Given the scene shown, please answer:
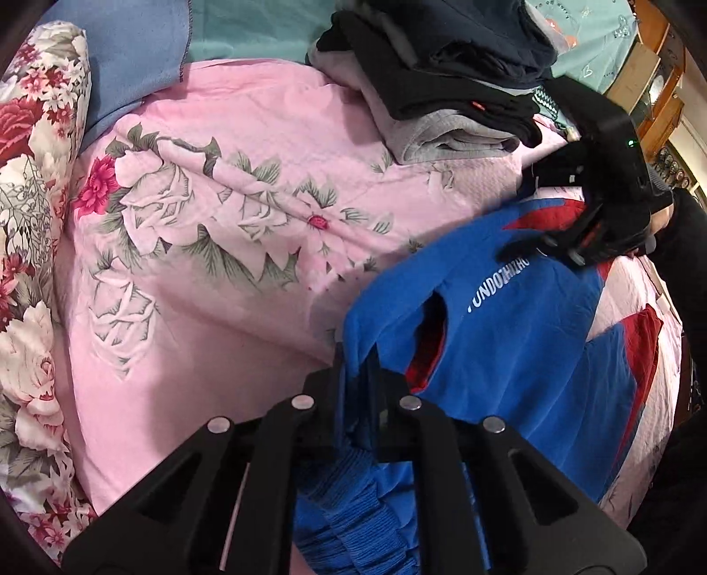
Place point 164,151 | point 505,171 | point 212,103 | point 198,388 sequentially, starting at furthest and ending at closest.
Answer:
1. point 505,171
2. point 212,103
3. point 164,151
4. point 198,388

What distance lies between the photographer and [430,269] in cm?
15.3

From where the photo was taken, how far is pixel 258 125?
0.189 m

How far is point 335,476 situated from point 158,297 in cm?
13.1

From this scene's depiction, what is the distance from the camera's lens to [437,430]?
6.4 cm

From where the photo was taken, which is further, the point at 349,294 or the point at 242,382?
the point at 349,294

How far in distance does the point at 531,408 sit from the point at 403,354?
113mm

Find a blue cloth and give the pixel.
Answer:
[133,58]

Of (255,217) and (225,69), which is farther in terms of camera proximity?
(225,69)

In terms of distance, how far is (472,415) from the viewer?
13.6 centimetres

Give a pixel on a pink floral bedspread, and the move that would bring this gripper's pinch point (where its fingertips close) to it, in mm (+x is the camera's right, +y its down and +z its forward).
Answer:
(212, 266), offset (-81, -44, 11)

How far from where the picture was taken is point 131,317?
115 mm

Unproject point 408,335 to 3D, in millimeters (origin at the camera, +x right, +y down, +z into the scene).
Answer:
(29, 28, 140)

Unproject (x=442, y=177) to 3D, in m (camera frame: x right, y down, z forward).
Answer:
(0.082, -0.096, 0.227)

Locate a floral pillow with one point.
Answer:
(31,221)

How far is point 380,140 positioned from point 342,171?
52 millimetres

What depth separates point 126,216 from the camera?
0.131m

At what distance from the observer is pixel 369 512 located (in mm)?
98

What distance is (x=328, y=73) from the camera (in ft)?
0.712

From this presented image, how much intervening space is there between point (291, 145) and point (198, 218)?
0.312ft
